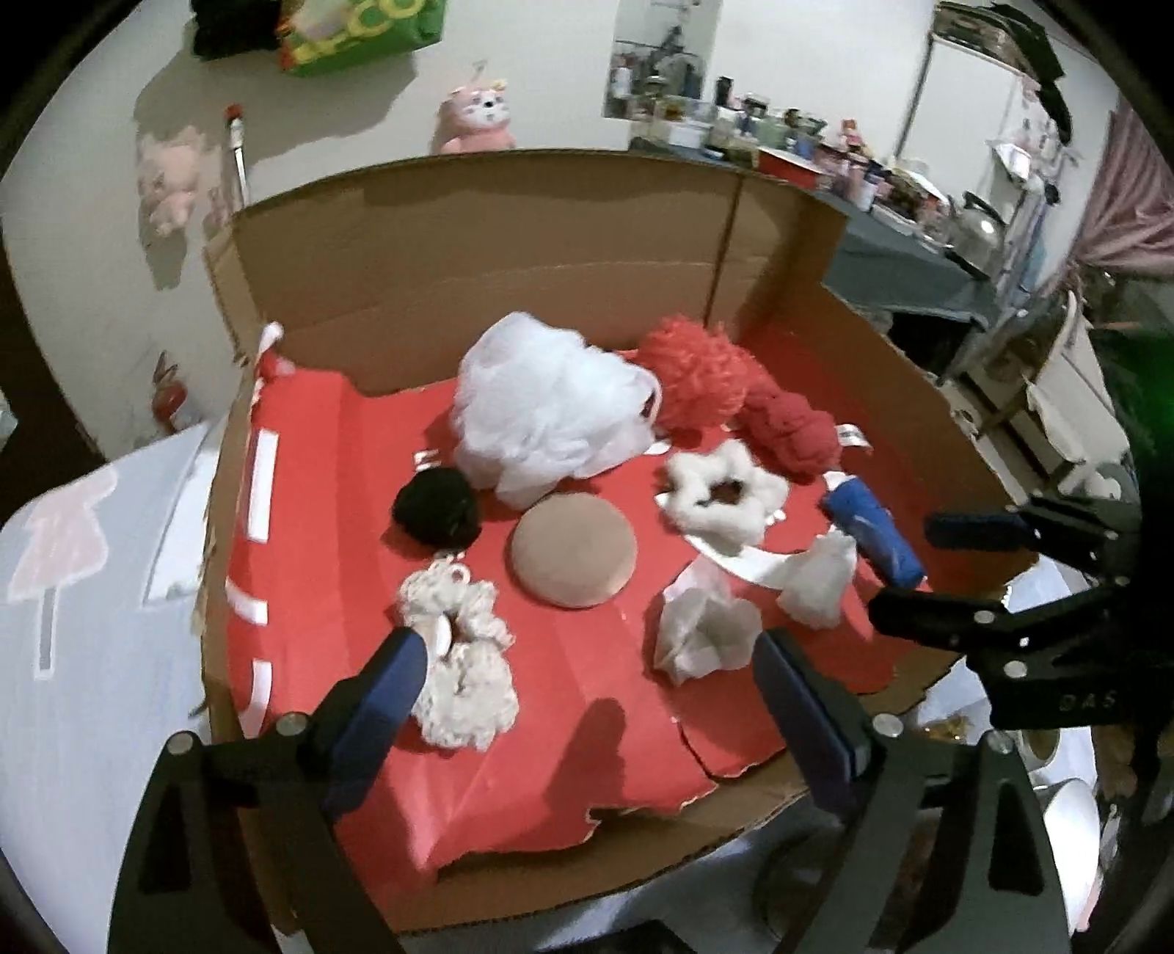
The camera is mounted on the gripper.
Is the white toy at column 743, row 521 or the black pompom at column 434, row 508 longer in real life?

white toy

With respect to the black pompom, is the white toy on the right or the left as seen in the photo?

right

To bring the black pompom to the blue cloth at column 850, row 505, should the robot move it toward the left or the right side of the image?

right

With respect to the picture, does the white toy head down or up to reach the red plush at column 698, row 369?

up

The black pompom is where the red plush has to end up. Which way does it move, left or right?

left

